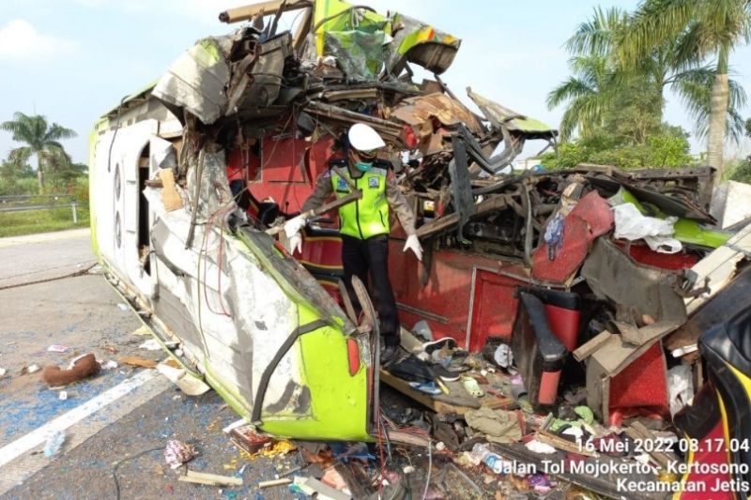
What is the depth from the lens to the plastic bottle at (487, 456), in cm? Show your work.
Edges: (473, 446), (503, 471)
Real size across the view ≈ 23.2 cm
Apparent size = √((503 − 473)² + (471 − 446)²) = 39 px
Focal length ≈ 480 px
Depth = focal length × real size / apparent size = 480 × 23.2 / 39 = 285.5 cm
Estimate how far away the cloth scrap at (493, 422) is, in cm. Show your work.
Edges: (465, 420), (522, 428)
Real size across the view ≈ 36.8 cm
Apparent size = √((522 − 465)² + (428 − 420)²) = 58 px
Depth = focal length × real size / apparent size = 480 × 36.8 / 58 = 304.6 cm
